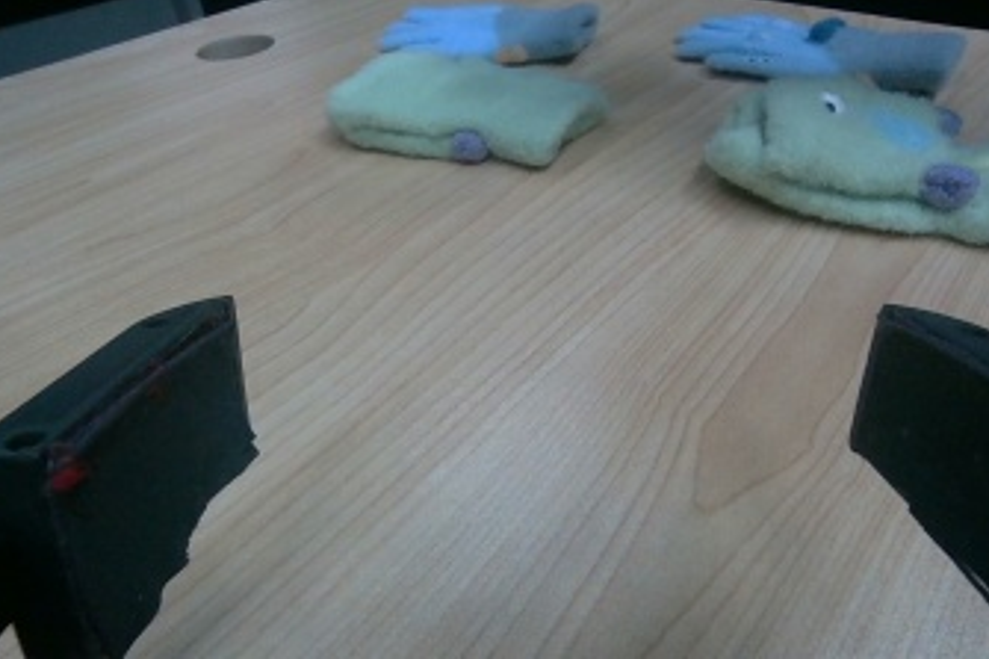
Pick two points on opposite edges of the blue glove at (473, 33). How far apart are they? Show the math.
Real span ≈ 12.6 cm
Edges: (385, 33), (591, 33)
Span in pixels = 591 - 385 = 206 px
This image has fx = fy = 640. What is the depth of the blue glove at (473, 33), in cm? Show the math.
Depth = focal length * real span / span in pixels = 640 * 12.6 / 206 = 39.1 cm
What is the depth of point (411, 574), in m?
0.13
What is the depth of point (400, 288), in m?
0.21
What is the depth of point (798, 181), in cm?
21.6
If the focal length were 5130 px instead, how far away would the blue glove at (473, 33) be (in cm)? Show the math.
Depth = focal length * real span / span in pixels = 5130 * 12.6 / 206 = 313.8 cm
